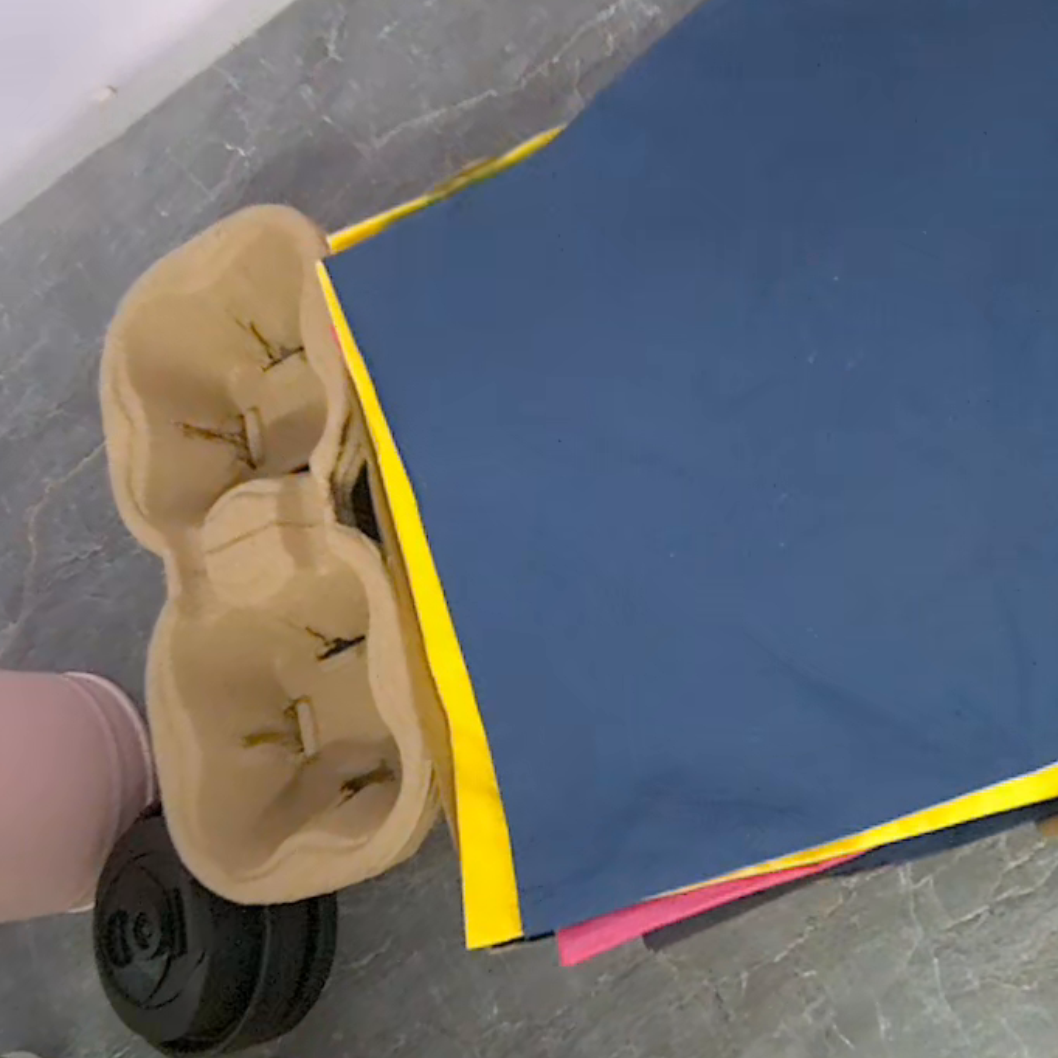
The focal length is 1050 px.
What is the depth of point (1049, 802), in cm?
24.1
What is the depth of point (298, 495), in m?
0.34
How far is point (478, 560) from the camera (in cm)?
30.1
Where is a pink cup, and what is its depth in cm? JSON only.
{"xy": [3, 762], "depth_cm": 36.2}
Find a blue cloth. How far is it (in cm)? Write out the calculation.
Position in the image: (861, 497)
Edge pixels: (681, 24), (955, 794)
Size in pixels = sqrt((955 - 681)**2 + (794 - 24)**2) = 817 px
True size ~ 19.5 cm
Depth = focal length * true size / size in pixels = 1050 * 19.5 / 817 = 25.1 cm
